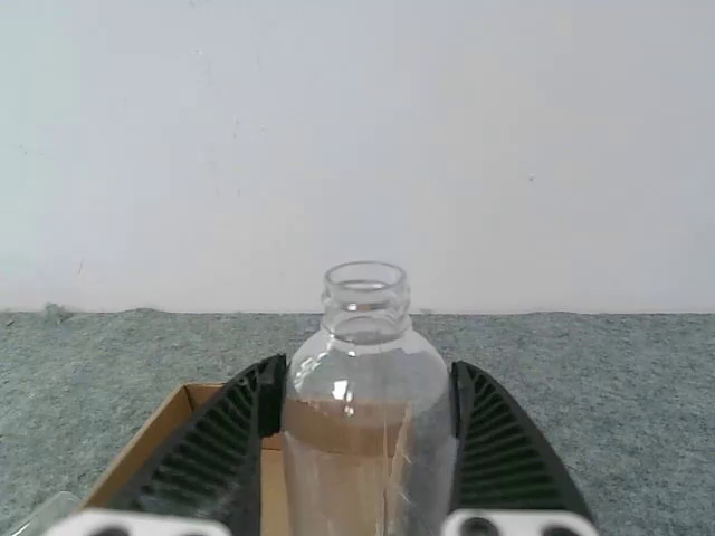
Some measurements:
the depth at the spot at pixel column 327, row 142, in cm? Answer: Approximately 45.5 centimeters.
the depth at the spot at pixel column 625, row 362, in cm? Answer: Approximately 41.2 centimeters.
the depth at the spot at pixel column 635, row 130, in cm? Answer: Approximately 41.4 centimeters.
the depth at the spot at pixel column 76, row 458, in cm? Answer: Approximately 35.5 centimeters.
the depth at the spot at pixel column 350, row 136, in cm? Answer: Approximately 45.0 centimeters.
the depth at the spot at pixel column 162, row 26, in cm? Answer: Approximately 43.2 centimeters.
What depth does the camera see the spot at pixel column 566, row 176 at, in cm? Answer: The camera is 43.8 centimeters from the spot at pixel column 566, row 176.
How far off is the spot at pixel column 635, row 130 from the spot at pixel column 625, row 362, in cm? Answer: About 19.0 centimeters apart.
